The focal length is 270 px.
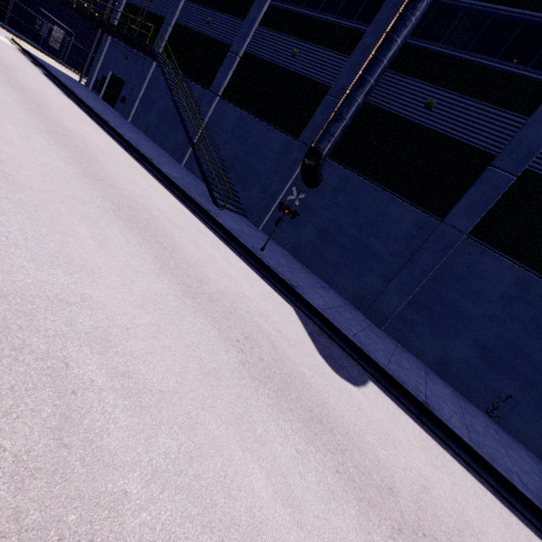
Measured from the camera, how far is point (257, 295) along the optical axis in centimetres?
738

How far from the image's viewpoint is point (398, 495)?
4023 mm

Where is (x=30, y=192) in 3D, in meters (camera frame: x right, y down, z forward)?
(-4.52, -1.47, 5.08)

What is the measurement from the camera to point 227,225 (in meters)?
11.2

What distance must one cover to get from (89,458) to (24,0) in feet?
171

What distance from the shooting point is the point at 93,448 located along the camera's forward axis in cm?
231

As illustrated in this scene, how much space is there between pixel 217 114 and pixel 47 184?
1416 centimetres

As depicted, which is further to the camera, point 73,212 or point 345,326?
point 345,326

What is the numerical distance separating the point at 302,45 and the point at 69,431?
18537mm

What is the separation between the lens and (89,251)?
4633 mm

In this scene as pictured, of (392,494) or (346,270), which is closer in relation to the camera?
(392,494)

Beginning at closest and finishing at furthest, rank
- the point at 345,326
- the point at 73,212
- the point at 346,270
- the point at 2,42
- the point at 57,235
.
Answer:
the point at 57,235 < the point at 73,212 < the point at 345,326 < the point at 346,270 < the point at 2,42

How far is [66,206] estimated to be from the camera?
17.9 feet

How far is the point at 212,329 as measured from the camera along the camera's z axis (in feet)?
15.8

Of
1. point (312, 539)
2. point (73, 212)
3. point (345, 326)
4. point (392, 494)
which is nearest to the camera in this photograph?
point (312, 539)

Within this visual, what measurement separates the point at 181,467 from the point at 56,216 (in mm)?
4794

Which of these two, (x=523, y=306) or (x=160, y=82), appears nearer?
(x=523, y=306)

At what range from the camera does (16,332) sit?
2.75 m

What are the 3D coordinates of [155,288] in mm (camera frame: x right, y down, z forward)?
(-2069, 311, 4852)

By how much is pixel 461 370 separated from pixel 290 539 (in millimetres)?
10513

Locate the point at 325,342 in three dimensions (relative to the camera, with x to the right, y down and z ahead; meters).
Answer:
(1.50, 1.97, 7.45)

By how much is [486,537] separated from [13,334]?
7.34m

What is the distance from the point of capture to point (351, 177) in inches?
505
